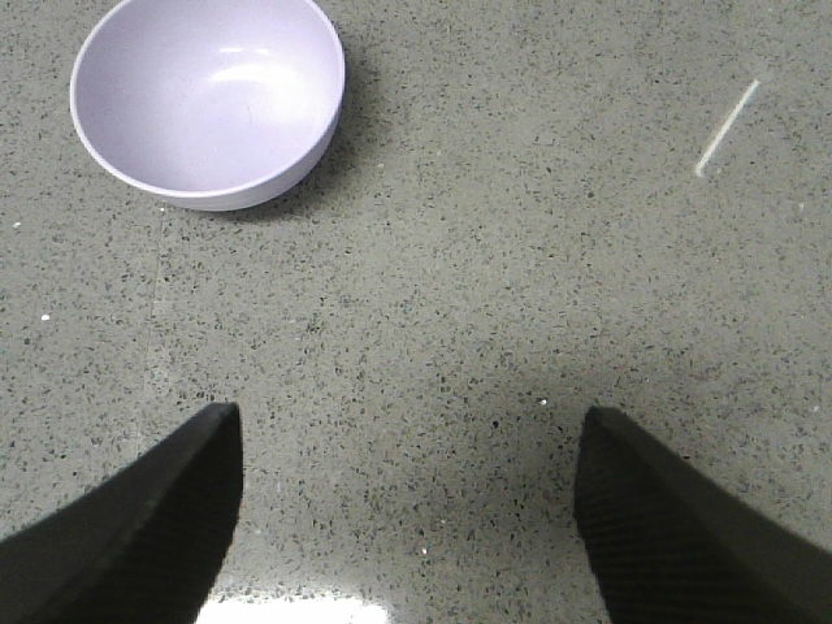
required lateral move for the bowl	Left
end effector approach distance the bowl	11.2in
